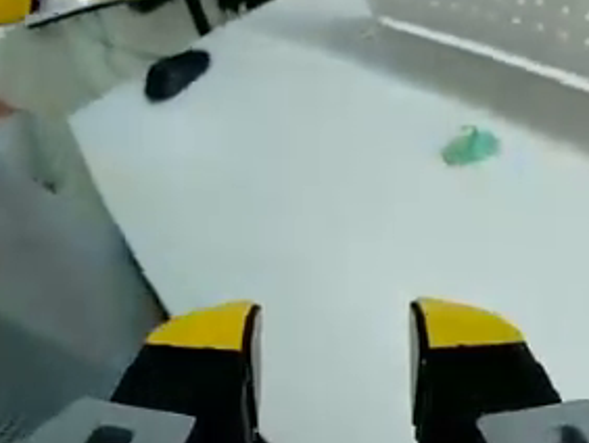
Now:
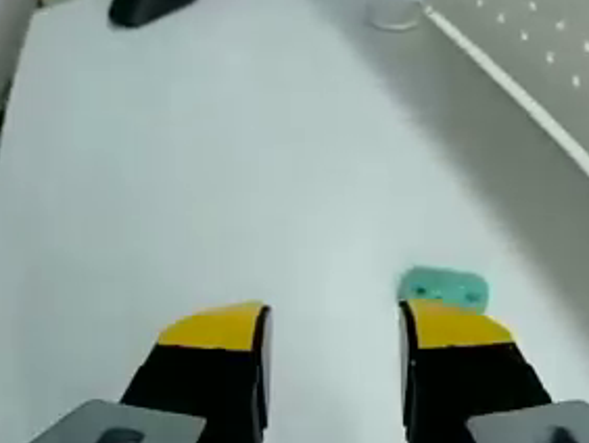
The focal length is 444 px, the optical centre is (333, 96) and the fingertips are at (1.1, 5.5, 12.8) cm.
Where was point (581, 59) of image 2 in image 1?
[533, 11]
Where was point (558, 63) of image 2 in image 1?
[521, 21]
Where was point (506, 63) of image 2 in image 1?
[472, 34]
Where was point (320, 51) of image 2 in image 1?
[325, 67]
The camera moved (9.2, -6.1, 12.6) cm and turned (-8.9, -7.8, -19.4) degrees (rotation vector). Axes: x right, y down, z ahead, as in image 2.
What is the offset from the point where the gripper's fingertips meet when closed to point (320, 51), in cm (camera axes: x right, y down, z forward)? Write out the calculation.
Match in image 1: (325, 67)
Lens distortion: small
Corrected for the turn = (325, 67) rotated by (8.9, 7.8, 19.4) degrees = (407, 6)
Disparity in x = 407 - 320 = 87 px
Pixels from centre = 407 - 333 = 74 px
Depth = (focal length · move right - pixels from centre · move ahead) / disparity = (444 · 9.2 - 74 · 12.6) / 87 = (4084.8 - 932.4) / 87 = 3152.4 / 87 = 36.2 cm
Right of the camera = (x - centre x) · depth / focal length = (320 - 333) · 36.2 / 444 = -1.1 cm
Down from the camera = (y - centre y) · depth / focal length = (51 - 96) · 36.2 / 444 = -3.7 cm
Offset = (right, down, depth) - fingertips = (-1.1, -3.7, 36.2) - (1.1, 5.5, 12.8) = (-2.2, -9.2, 23.4) cm
Between the fingers? no
